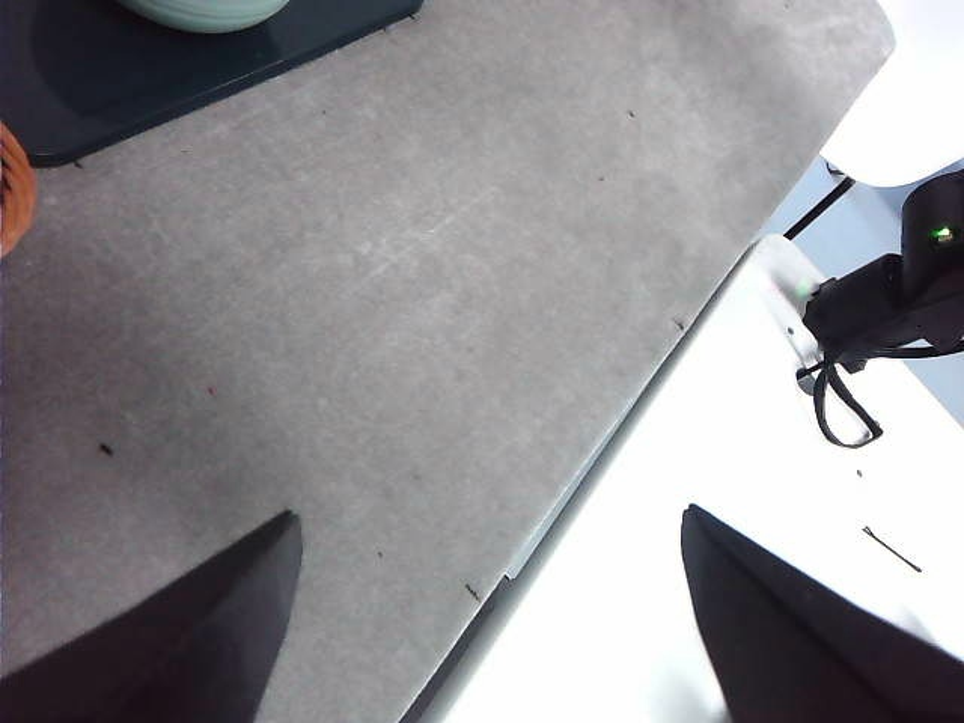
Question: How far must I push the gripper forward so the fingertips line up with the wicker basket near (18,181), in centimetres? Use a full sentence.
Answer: The along-axis distance from the fingertips to the wicker basket near (18,181) works out to 11.3 centimetres.

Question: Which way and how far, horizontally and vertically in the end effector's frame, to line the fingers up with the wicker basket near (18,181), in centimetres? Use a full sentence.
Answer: To line the gripper up with the wicker basket near (18,181) in its own frame, it should move 14.8 centimetres left and 4.9 centimetres up.

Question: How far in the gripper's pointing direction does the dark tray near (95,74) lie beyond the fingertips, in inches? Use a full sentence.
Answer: Ignoring sideways offset, the dark tray near (95,74) is ahead of the fingertips along the gripper's pointing direction by 8.5 inches.

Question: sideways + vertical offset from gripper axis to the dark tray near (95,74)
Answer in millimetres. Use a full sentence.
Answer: To line the gripper up with the dark tray near (95,74) in its own frame, it should move 173 millimetres left and 84 millimetres up.

